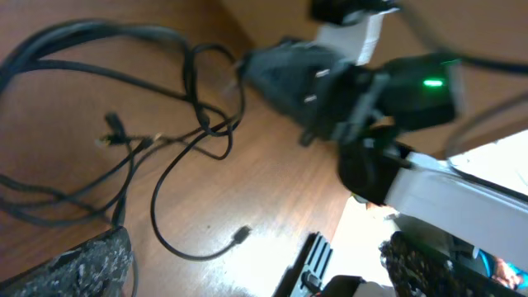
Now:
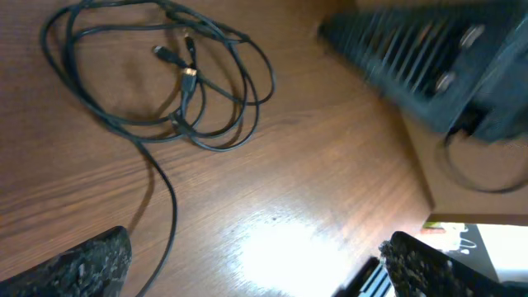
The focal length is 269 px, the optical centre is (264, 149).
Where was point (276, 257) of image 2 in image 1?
[219, 259]
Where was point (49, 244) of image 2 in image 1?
out of view
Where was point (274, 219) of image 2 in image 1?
[208, 227]
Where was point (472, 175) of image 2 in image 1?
hidden
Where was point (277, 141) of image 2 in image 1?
[195, 160]
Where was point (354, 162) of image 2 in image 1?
[272, 160]
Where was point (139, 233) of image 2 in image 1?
hidden
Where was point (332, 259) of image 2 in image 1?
[273, 246]
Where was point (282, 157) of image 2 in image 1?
[203, 172]
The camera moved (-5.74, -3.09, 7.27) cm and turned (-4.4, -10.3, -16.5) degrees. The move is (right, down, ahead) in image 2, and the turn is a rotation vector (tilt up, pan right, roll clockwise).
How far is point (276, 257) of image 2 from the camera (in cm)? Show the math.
In image 1: (219, 259)
Lens distortion: small
With the camera's turn undone = (219, 259) rotated by (4.4, 10.3, 16.5) degrees = (243, 224)
Disparity in x = 243 − 276 = -33 px
Pixels from centre = 243 − 264 = -21 px
Depth = (focal length × move right − pixels from centre × move ahead) ÷ disparity = (269 × (-5.74) − (-21) × 7.27) ÷ (-33) = (-1544.06 − (-152.67)) ÷ (-33) = -1391.39 ÷ (-33) = 42.2 cm
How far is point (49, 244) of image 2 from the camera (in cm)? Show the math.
In image 1: out of view, so can't triangulate
Estimated depth ≈ 25.8 cm
